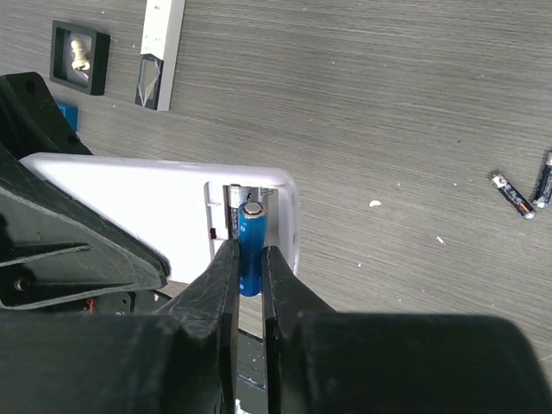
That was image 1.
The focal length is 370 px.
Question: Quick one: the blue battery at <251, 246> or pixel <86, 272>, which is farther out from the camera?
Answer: Pixel <86, 272> lies farther out.

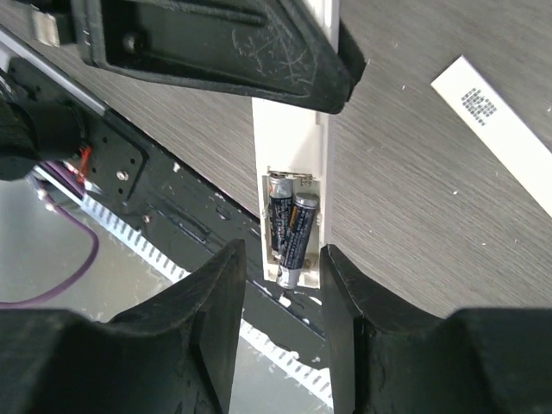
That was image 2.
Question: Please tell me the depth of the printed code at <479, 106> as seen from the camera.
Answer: I'd estimate 27.3 cm.

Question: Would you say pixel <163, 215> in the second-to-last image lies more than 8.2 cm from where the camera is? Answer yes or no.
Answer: Yes.

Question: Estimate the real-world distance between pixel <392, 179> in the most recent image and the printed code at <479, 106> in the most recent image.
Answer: Roughly 8.5 cm.

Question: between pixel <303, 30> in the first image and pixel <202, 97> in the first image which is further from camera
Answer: Pixel <202, 97> in the first image.

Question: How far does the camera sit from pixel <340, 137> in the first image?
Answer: Looks like 34.5 cm.

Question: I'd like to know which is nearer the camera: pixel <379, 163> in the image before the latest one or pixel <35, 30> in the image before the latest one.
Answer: Pixel <379, 163> in the image before the latest one sits closer.

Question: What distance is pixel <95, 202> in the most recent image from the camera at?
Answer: The camera is 44.4 cm from pixel <95, 202> in the most recent image.

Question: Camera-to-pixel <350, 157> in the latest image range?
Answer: Around 32.4 cm.

